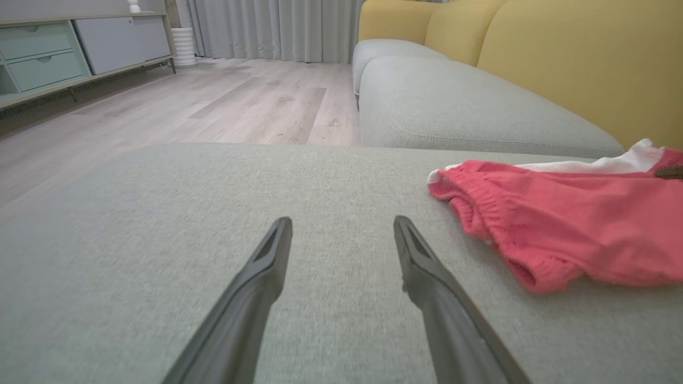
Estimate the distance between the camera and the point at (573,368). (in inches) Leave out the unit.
5.3
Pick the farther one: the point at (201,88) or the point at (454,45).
point at (201,88)
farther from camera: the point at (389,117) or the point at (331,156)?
point at (389,117)
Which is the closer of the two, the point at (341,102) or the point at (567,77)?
point at (567,77)
